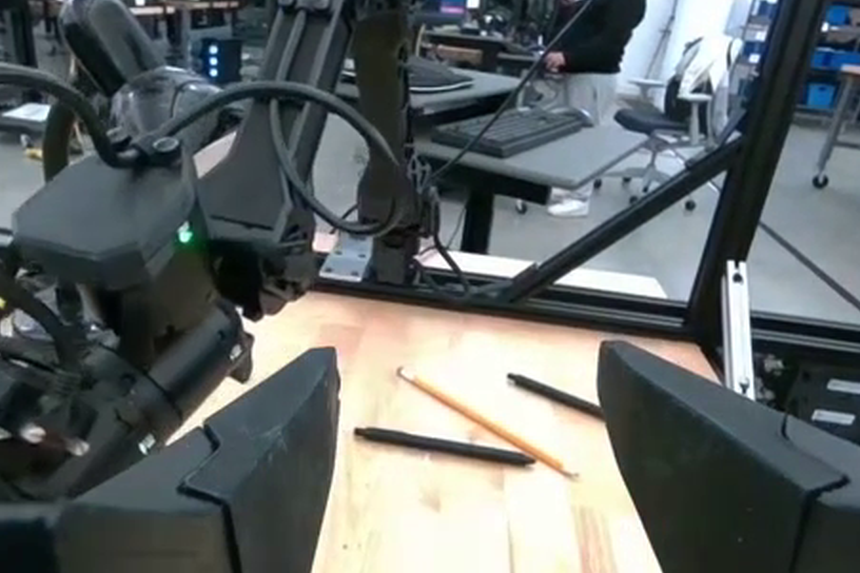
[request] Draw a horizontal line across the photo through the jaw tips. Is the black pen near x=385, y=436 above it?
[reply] No.
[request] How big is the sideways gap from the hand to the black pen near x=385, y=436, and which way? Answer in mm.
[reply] 30 mm to the left.
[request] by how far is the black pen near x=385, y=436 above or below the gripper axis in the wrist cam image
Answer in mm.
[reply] 251 mm down.
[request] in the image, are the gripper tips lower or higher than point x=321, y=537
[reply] Higher.
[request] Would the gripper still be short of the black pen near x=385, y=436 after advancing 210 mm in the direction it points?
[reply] Yes.
